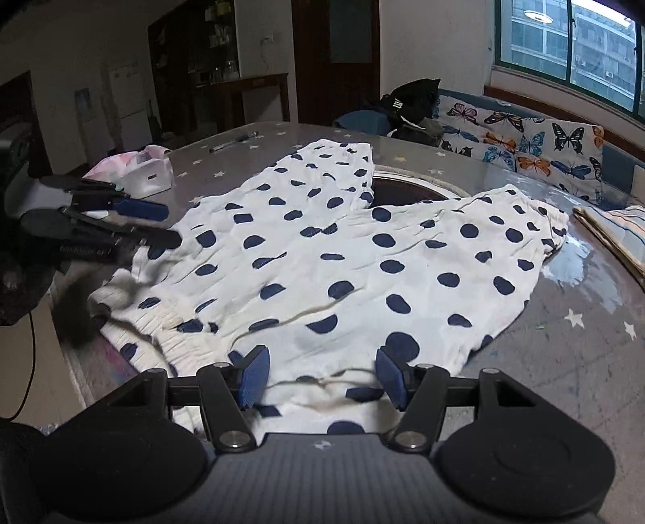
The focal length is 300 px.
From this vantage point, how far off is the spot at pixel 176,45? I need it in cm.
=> 300.1
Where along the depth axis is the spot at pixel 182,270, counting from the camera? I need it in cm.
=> 25.4
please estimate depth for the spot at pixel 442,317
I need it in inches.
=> 8.2
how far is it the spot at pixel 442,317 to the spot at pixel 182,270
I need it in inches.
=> 8.8
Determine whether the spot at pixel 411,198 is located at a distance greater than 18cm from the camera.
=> Yes
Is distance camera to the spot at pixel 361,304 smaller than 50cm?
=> Yes
